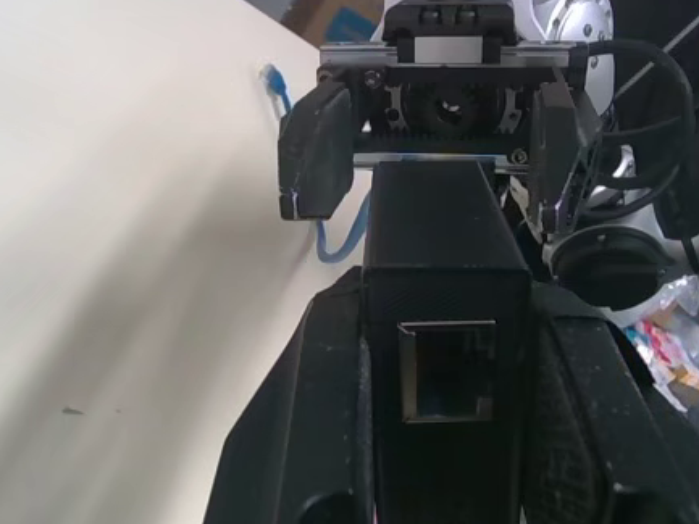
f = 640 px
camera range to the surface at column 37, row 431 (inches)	8.5
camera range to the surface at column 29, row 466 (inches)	8.2
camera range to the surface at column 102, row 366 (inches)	9.7
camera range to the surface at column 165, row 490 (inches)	9.0
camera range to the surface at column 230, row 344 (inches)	11.4
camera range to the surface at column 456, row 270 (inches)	3.1
